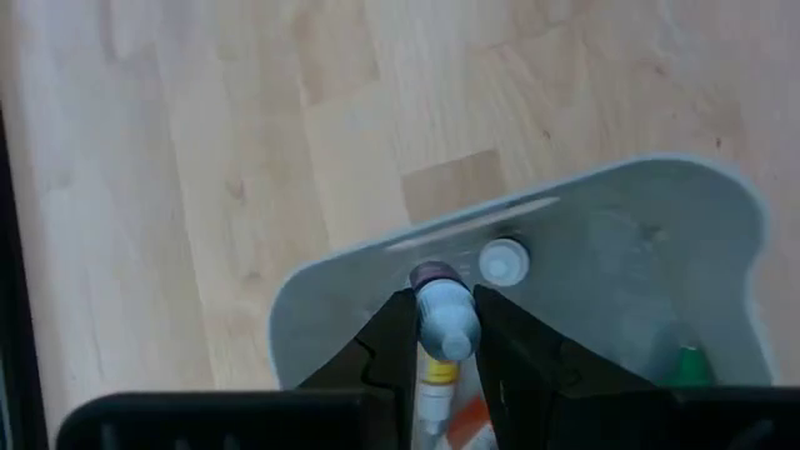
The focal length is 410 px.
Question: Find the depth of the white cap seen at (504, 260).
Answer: About 14.5 cm

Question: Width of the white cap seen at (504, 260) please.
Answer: About 1.7 cm

